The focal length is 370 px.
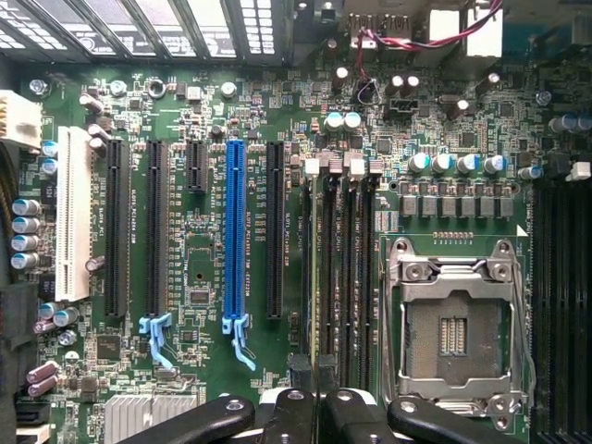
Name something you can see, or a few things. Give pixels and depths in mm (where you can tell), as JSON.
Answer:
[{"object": "motherboard", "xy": [204, 268], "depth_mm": 193}, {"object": "ram", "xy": [314, 268]}, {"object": "processor socket", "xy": [454, 324], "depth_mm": 193}]

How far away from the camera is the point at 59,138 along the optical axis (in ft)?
0.581

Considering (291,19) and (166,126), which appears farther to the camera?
(166,126)

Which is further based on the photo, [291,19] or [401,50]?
[401,50]

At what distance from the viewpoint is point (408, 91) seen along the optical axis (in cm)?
18.9

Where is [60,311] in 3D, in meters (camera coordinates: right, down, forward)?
(-0.120, 0.043, 0.184)

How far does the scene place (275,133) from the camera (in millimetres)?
195

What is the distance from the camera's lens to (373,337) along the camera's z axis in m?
0.193

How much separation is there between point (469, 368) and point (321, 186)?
0.411ft

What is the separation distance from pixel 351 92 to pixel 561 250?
14.2 cm

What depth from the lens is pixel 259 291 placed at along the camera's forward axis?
7.62 inches

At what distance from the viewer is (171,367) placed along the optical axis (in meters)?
0.179

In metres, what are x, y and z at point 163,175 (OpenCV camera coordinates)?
(-0.069, -0.027, 0.189)

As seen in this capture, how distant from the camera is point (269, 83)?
19.5 centimetres

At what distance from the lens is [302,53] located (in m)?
0.195

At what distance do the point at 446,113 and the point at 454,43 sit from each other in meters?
0.037

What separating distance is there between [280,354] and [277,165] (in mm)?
100
